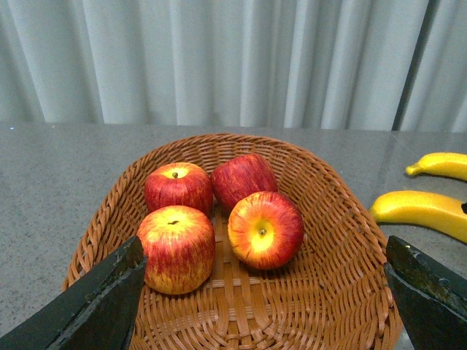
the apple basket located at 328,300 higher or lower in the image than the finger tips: Lower.
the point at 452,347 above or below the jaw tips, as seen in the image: Below.
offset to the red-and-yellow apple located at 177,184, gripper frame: 6.3 centimetres to the left, 7.7 centimetres down and 16.7 centimetres forward.
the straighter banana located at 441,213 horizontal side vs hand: Right.
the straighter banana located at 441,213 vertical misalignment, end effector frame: 13.0 centimetres down.
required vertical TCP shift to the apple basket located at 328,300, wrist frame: 14.1 centimetres down.
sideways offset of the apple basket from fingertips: 7.2 centimetres to the right.
